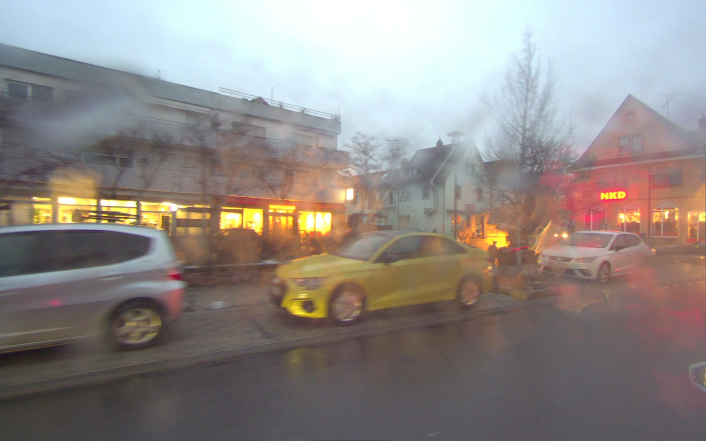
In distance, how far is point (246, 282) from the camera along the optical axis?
9.05 metres

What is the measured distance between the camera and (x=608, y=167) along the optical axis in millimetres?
33580

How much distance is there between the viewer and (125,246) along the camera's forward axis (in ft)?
14.8

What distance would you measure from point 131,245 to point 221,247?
18.0ft

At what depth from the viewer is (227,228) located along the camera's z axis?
32.3ft

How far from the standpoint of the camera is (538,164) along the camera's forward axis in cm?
929

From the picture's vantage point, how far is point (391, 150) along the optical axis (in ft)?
40.7

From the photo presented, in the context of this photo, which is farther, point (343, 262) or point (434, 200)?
point (434, 200)

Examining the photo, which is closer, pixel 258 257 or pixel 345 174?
pixel 258 257

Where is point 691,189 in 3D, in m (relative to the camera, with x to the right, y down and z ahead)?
(26.88, -2.59, 29.00)

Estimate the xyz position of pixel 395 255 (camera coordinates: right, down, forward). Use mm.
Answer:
(655, 518, 6008)

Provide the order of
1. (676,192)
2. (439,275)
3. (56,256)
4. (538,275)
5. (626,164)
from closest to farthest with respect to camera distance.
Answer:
1. (56,256)
2. (439,275)
3. (538,275)
4. (676,192)
5. (626,164)

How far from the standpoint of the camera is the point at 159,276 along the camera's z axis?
4606 millimetres

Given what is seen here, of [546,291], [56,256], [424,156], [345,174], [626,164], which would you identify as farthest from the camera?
[345,174]

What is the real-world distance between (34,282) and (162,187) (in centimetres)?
1975

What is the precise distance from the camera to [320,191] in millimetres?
27976

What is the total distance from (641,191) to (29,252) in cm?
3988

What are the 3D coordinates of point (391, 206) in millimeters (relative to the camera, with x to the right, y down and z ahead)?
(4238, -1915, 43270)

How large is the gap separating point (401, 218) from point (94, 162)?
29.9 metres

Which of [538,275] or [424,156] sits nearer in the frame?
[538,275]

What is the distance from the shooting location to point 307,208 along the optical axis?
28.9 m

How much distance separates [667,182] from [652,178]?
4.58 metres

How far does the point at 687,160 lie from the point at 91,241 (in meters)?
39.2
